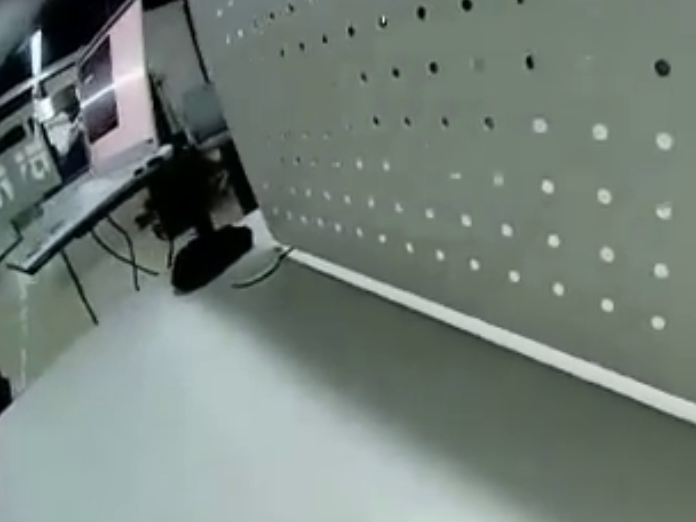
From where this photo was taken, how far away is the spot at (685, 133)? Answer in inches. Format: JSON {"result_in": 4.9}
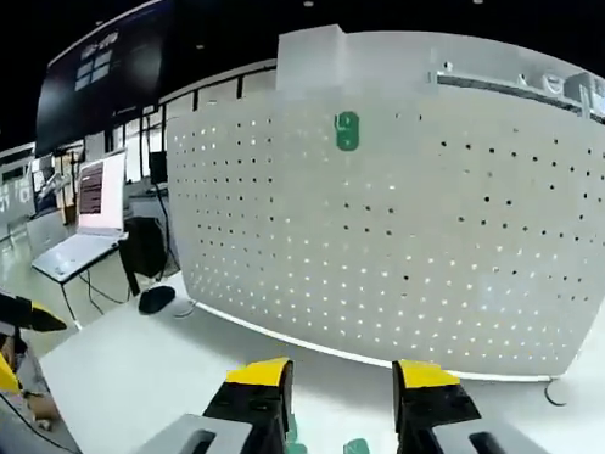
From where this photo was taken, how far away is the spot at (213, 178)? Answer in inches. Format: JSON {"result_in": 14.8}
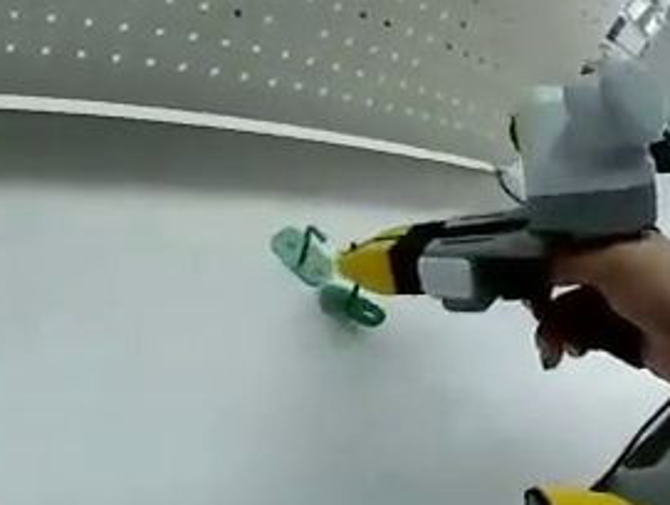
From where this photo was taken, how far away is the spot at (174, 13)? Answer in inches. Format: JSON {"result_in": 12.9}
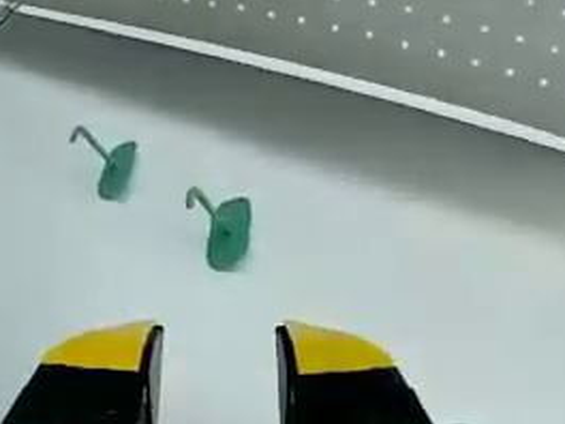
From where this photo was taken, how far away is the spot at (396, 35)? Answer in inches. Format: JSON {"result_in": 11.3}
